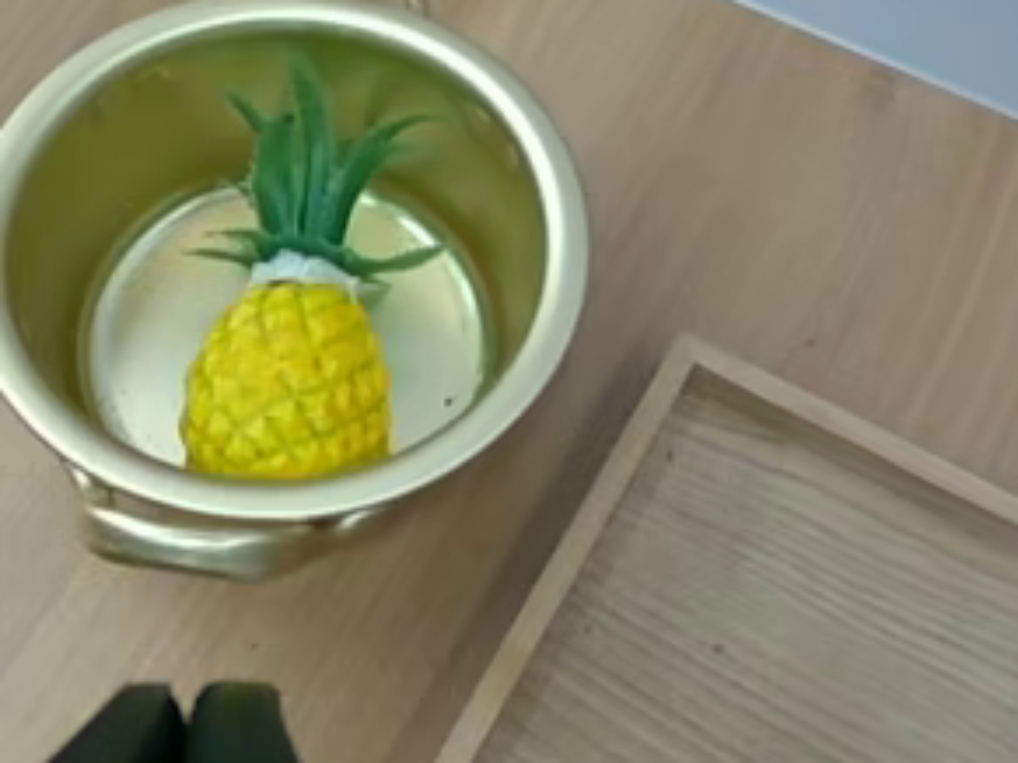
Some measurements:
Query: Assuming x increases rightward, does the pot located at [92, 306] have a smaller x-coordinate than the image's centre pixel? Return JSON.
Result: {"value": "yes"}
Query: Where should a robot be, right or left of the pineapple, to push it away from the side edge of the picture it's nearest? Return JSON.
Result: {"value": "left"}
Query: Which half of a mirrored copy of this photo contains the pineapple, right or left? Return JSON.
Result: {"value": "right"}
